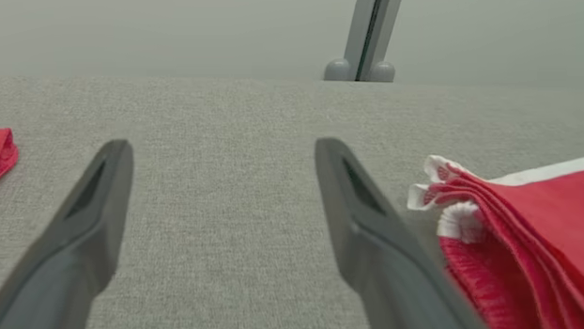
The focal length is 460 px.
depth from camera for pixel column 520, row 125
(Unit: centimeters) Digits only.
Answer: 38.0
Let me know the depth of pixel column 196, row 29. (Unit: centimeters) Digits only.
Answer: 67.9
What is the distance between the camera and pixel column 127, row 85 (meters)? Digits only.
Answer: 0.369
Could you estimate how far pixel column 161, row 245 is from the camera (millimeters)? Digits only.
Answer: 229
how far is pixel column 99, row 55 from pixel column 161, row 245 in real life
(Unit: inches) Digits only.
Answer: 21.6
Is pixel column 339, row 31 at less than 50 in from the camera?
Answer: Yes
